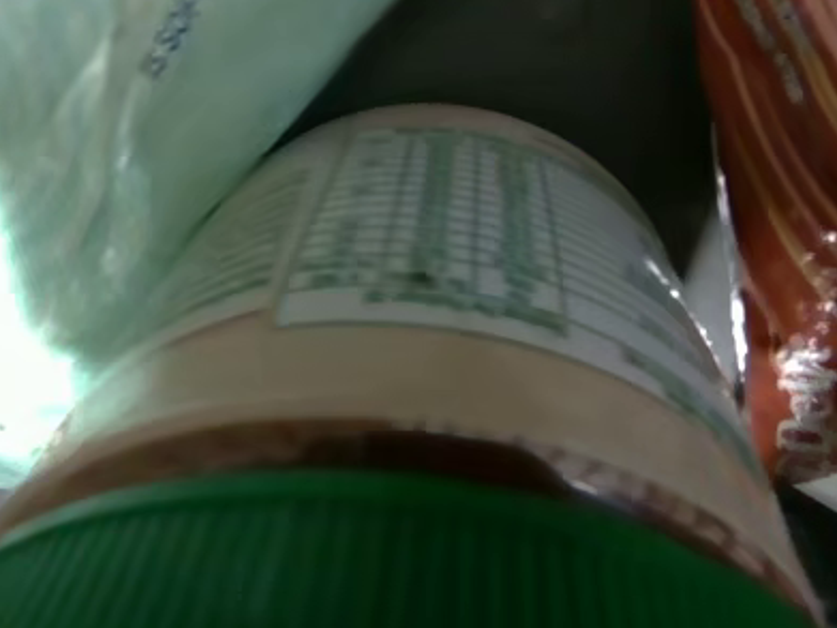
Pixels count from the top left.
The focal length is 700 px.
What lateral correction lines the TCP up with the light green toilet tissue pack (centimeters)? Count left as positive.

+3.8

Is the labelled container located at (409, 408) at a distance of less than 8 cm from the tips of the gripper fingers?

Yep

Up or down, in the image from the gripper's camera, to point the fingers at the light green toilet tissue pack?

up

